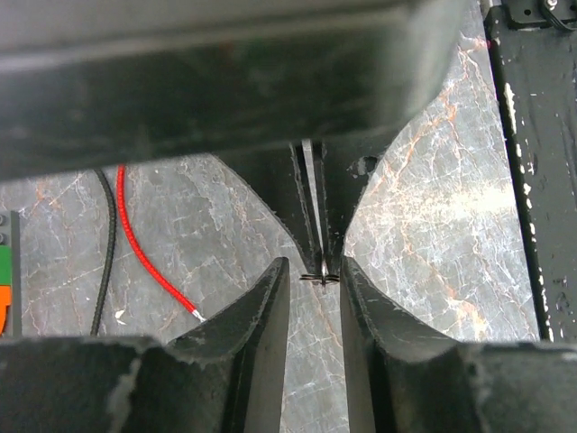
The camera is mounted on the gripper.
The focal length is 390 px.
Tell me which of the spot at pixel (274, 189) and the spot at pixel (141, 322) sits nearer to the lens.

Looks like the spot at pixel (274, 189).

camera to the spot at pixel (507, 358) distance pls
Use m.

Somewhere near 0.031 m.

Estimate how far the spot at pixel (141, 322) lies from the spot at pixel (296, 188) in the physical scene. Use m.

Close to 0.260 m.

Where along the depth axis is the spot at pixel (236, 184), counting from the camera, in m?

Estimated at 0.336 m.

Compute the depth of the spot at pixel (514, 161) in camera coordinates. Use m.

I'd say 0.312 m.

please estimate depth for the spot at pixel (296, 188)
Use m.

It's roughly 0.111 m from the lens.

